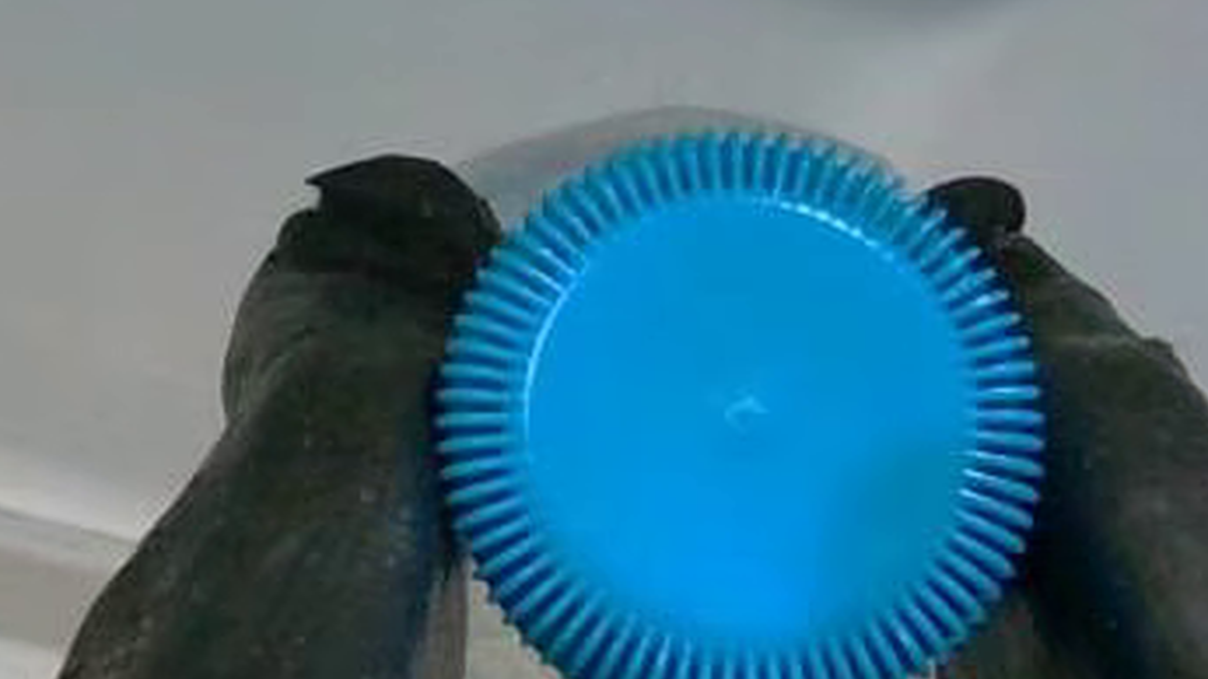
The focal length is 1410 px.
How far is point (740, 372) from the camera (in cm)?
7.3
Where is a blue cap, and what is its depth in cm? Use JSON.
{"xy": [744, 428], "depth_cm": 7.2}
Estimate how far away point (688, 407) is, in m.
0.072
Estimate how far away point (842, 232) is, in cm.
7.3
